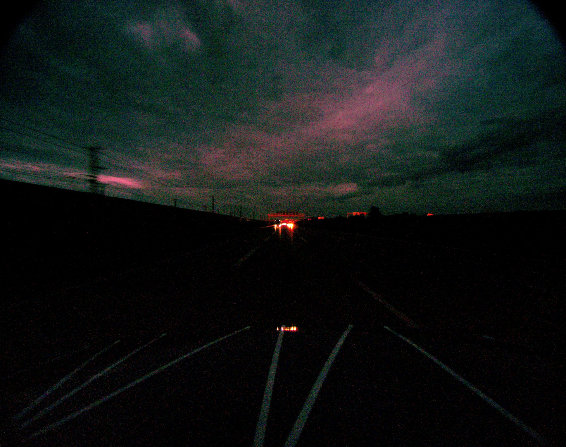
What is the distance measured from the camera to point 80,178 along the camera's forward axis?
31453 millimetres

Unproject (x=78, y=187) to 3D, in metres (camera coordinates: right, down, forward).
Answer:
(-32.76, -6.04, 31.63)

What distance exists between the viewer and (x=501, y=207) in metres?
34.0

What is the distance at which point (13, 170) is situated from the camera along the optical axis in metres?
25.8

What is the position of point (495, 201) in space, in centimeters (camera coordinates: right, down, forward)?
(3633, -420, 3413)

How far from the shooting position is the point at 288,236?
24741mm

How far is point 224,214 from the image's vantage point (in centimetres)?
7002

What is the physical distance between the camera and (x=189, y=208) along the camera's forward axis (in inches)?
1748

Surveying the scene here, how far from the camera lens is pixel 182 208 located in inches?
1643

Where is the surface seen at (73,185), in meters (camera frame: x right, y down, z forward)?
(-33.45, -6.37, 31.50)

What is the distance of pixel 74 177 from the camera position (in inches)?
1142

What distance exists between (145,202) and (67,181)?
44.8ft

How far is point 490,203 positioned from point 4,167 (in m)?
69.0

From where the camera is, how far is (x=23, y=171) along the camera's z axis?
2686 cm
